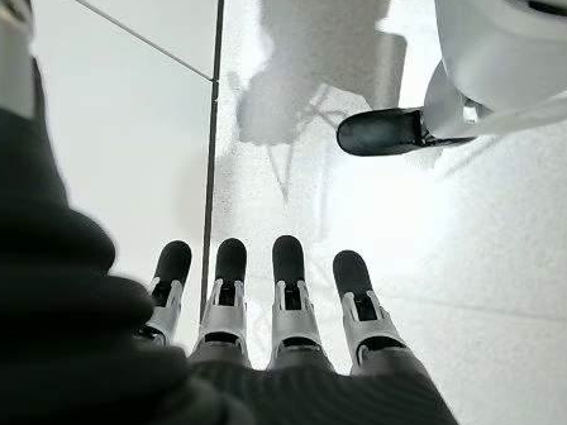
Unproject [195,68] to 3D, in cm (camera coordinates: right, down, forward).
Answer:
(-10.5, -17.1, 45.4)

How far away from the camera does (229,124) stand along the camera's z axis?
1.955 ft

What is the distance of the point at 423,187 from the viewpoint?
641 mm

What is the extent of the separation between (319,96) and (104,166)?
1.169 ft

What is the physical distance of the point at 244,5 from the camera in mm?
570

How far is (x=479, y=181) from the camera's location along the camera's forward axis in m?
0.643

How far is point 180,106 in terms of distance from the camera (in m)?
0.428

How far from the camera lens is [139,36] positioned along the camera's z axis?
32.7 centimetres

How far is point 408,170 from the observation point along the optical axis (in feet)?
2.076

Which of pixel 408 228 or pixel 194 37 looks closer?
pixel 194 37

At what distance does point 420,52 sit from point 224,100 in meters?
0.280

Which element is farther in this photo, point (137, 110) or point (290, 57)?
point (290, 57)

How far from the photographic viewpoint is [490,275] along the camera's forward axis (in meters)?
0.669

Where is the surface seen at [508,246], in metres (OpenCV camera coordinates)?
(0.337, 0.047, 0.662)

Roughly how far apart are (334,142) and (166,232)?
0.923ft

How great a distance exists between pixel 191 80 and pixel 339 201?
0.946 ft

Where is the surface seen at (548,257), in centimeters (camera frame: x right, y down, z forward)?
(39.7, 6.4, 67.1)

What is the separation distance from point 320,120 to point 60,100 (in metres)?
0.394

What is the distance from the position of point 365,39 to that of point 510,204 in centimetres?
33.7

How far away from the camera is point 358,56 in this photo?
21.88 inches
